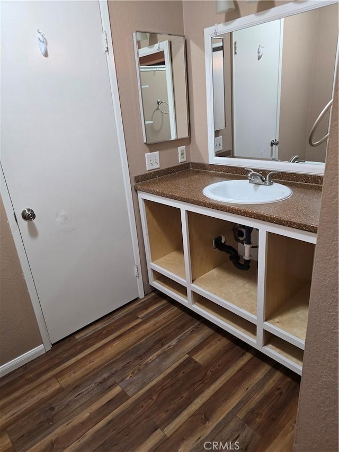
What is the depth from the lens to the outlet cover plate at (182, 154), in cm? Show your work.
Edges: (181, 146), (182, 162)
Actual size parallel to the image plane ≈ 12.7 cm
Size in the image = √((182 − 181)² + (162 − 146)²) = 16 px
Focal length ≈ 300 px
Depth = focal length × actual size ÷ size in the image = 300 × 12.7 ÷ 16 = 238.1 cm
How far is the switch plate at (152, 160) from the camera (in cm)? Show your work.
Edges: (151, 152), (153, 170)
Actual size parallel to the image plane ≈ 12.6 cm
Size in the image = √((153 − 151)² + (170 − 152)²) = 18 px
Depth = focal length × actual size ÷ size in the image = 300 × 12.6 ÷ 18 = 210.0 cm
